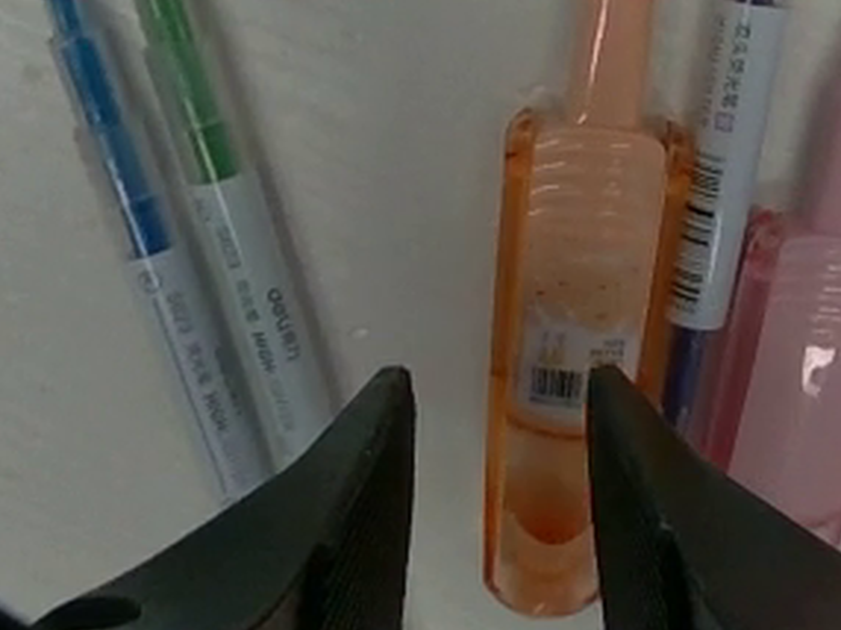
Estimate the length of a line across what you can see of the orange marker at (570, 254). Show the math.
Real size ≈ 2.6 cm
Endpoints: (497, 250), (673, 262)
Size in pixels = √((673 − 497)² + (262 − 250)²) = 176 px
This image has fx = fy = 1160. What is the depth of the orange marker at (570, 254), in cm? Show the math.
Depth = focal length × real size / size in pixels = 1160 × 2.6 / 176 = 17.1 cm
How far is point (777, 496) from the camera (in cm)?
17.9
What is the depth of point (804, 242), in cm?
16.5
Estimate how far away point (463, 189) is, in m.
0.17
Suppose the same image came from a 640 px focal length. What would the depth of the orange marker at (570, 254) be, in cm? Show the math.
Depth = focal length × real size / size in pixels = 640 × 2.6 / 176 = 9.5 cm
